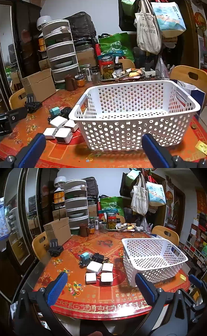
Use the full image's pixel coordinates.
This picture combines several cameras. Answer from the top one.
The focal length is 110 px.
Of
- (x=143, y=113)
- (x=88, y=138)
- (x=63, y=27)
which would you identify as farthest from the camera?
(x=63, y=27)

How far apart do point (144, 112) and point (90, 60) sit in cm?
102.0

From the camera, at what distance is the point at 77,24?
47.93 inches

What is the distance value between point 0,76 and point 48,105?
0.640m

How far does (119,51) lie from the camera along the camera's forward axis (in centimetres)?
130.2

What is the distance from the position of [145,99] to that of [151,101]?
0.027 m

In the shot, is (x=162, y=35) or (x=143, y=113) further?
(x=162, y=35)

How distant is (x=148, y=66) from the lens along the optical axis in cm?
86.8

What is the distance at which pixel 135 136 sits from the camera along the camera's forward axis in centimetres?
21.6

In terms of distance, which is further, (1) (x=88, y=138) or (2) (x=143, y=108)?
(2) (x=143, y=108)

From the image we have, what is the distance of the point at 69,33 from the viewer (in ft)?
2.822

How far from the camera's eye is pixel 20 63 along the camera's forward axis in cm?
101.0

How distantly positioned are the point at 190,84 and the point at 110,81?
0.619 m

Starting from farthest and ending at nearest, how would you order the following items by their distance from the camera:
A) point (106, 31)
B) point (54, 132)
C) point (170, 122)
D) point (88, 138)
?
point (106, 31) → point (54, 132) → point (88, 138) → point (170, 122)

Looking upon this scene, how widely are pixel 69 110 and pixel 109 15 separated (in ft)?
5.033

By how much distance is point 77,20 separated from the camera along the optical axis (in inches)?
47.22

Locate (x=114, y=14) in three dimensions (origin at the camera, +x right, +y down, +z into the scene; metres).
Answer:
(0.175, -1.050, 1.445)

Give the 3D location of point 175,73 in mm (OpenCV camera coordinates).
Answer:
(576, -109, 781)

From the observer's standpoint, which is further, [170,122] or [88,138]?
[88,138]

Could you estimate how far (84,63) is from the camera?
129.6 cm

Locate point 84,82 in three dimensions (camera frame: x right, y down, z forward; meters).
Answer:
(-0.148, -0.015, 0.875)

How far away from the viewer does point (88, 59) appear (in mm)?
1282

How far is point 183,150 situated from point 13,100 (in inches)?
39.39
